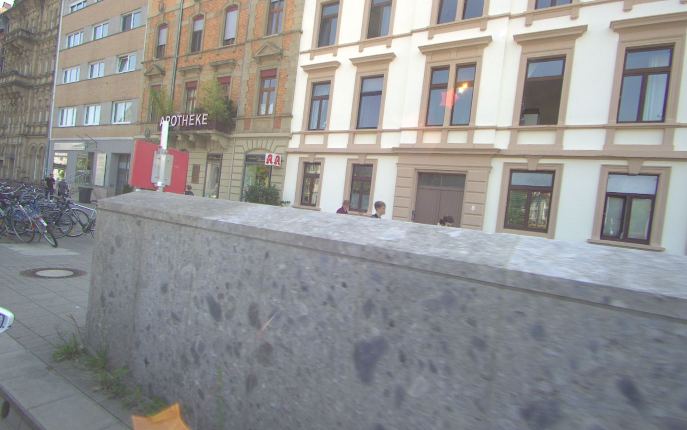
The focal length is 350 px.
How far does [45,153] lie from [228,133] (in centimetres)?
2287

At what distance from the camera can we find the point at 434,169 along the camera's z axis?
12.7m

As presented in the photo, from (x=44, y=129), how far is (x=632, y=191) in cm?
4041

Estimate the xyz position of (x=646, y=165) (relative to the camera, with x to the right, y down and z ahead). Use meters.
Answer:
(8.38, -1.59, 9.80)

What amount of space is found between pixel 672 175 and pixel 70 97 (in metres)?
37.0

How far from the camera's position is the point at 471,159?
12099 millimetres

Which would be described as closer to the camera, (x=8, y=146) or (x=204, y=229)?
(x=204, y=229)

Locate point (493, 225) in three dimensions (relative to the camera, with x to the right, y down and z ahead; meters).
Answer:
(4.95, 0.02, 11.81)

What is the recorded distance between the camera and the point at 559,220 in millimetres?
10859

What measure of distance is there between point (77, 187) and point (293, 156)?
1999 centimetres

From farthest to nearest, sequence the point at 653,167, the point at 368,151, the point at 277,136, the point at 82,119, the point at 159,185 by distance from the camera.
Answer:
1. the point at 82,119
2. the point at 277,136
3. the point at 368,151
4. the point at 653,167
5. the point at 159,185

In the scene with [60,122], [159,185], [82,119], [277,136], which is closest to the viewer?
[159,185]

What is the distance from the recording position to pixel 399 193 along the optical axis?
13.3 metres

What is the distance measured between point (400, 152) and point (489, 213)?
12.5 feet

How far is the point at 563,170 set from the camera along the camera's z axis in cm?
1077

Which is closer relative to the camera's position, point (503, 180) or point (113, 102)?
point (503, 180)

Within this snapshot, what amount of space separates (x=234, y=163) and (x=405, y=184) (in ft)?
30.7

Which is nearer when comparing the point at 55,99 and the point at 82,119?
the point at 82,119

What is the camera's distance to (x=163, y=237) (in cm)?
237

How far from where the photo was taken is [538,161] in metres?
11.1

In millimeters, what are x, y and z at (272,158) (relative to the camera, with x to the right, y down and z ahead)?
(-3294, -2877, 15972)

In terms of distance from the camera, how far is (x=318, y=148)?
50.4 feet

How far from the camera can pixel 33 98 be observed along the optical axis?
3224 cm
